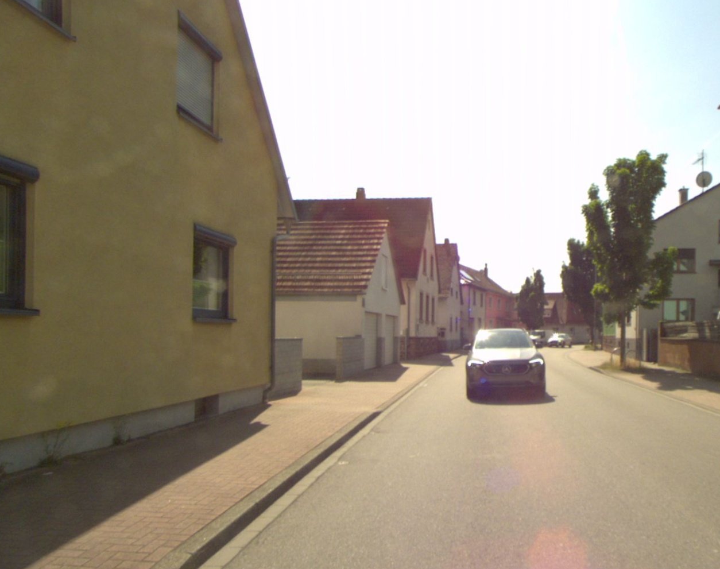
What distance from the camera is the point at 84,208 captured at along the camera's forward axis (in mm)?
6436

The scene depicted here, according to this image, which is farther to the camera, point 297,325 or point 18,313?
point 297,325

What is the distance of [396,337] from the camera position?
23.5 meters

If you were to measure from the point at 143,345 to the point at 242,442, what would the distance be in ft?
5.90

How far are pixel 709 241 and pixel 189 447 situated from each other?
2753 centimetres

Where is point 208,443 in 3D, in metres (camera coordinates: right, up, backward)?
(-1.93, -2.16, -7.50)

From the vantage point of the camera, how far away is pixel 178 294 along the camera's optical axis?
7880 millimetres

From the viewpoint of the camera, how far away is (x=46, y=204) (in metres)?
5.97

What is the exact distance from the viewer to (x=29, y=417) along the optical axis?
18.5 feet

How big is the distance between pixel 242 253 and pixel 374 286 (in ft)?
33.0

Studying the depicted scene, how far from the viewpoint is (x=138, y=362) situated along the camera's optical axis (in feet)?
23.3

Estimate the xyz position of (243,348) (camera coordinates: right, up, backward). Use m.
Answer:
(-1.85, -1.13, -9.58)

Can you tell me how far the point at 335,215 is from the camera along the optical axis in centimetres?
3280

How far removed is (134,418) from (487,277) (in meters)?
63.0

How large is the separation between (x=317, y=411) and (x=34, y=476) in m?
5.41

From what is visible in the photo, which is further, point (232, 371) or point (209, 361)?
point (232, 371)

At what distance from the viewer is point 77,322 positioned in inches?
246

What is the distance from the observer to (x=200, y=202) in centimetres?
850

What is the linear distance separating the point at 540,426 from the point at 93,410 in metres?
6.38

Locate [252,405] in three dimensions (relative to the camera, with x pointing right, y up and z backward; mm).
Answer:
(-1777, -2167, -9794)

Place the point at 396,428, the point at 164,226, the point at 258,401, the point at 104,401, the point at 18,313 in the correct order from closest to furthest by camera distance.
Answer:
the point at 18,313
the point at 104,401
the point at 164,226
the point at 396,428
the point at 258,401

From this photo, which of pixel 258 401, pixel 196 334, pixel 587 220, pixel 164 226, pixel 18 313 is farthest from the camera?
pixel 587 220

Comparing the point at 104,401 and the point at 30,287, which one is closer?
the point at 30,287
